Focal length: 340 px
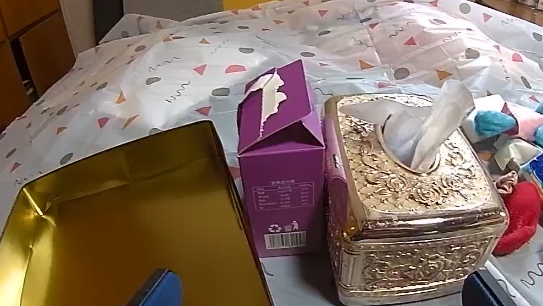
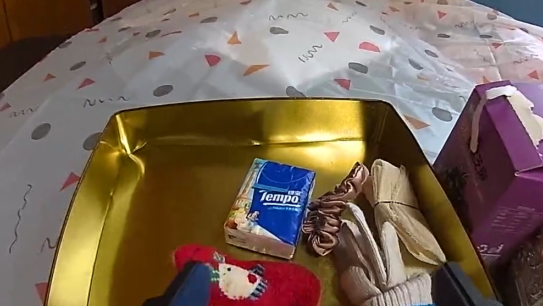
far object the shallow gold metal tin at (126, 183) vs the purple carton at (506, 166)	The shallow gold metal tin.
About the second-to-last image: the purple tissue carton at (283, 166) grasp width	0.059 metres.
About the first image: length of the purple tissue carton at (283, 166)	0.161 metres.
